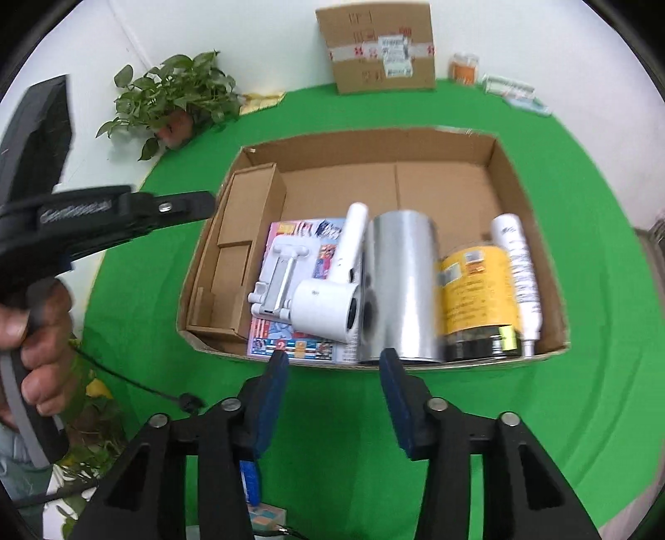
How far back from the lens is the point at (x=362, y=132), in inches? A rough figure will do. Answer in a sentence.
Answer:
Measured from the camera, the point at (x=362, y=132) is 15 in away.
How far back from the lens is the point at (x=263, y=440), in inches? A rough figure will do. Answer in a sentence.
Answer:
Measured from the camera, the point at (x=263, y=440) is 3 in away.
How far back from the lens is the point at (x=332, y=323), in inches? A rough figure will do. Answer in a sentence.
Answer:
Measured from the camera, the point at (x=332, y=323) is 10 in away.
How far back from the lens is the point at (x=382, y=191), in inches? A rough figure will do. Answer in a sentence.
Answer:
Measured from the camera, the point at (x=382, y=191) is 16 in away.
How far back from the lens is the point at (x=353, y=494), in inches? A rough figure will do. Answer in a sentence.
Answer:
Measured from the camera, the point at (x=353, y=494) is 9 in away.
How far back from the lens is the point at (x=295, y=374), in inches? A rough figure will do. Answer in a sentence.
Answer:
Measured from the camera, the point at (x=295, y=374) is 12 in away.
